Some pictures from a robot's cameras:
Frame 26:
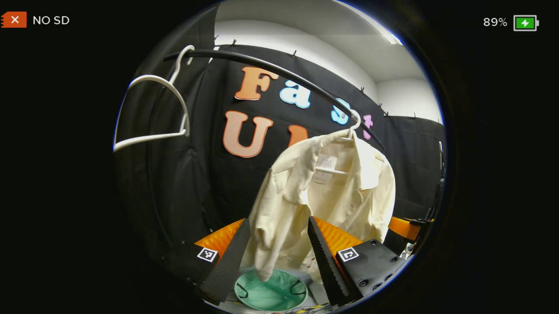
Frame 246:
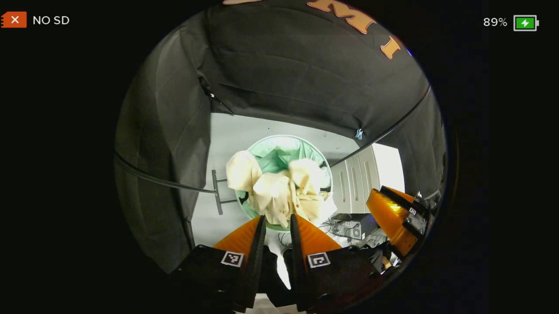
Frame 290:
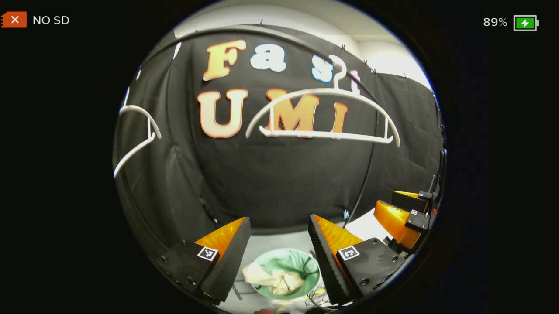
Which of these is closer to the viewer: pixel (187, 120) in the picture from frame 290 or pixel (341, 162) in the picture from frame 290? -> Pixel (187, 120) in the picture from frame 290
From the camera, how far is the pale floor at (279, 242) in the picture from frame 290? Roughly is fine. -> 107 centimetres
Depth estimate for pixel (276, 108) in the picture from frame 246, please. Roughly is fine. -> 99 centimetres
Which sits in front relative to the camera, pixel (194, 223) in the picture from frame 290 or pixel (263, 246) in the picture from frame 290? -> Pixel (194, 223) in the picture from frame 290
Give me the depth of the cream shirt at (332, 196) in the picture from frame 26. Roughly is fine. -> 34 centimetres
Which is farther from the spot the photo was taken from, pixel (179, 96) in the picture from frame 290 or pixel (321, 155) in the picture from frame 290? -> Pixel (321, 155) in the picture from frame 290
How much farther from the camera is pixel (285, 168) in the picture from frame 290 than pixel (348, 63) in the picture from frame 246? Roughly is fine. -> 40 centimetres
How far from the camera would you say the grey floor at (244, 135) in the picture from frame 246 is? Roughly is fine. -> 98 centimetres
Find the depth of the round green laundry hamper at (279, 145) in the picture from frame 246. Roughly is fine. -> 53 centimetres
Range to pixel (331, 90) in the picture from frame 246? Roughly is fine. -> 78 centimetres
